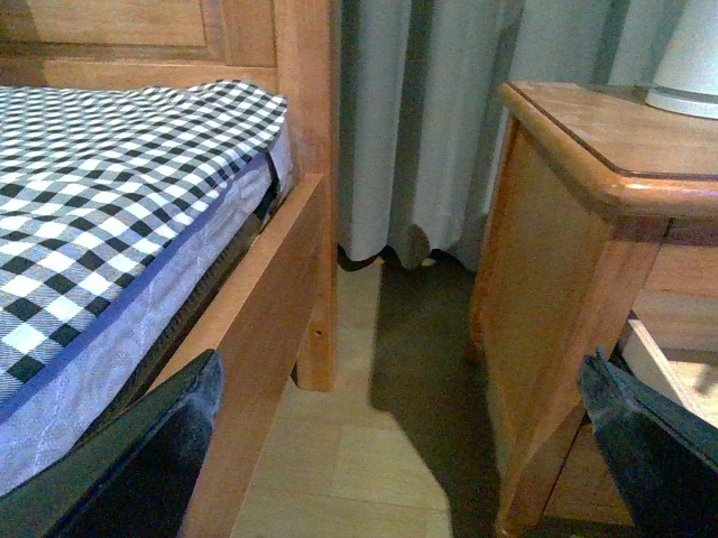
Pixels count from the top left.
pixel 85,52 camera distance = 529 mm
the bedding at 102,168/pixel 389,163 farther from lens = pixel 389,163
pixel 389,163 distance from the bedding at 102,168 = 724 mm
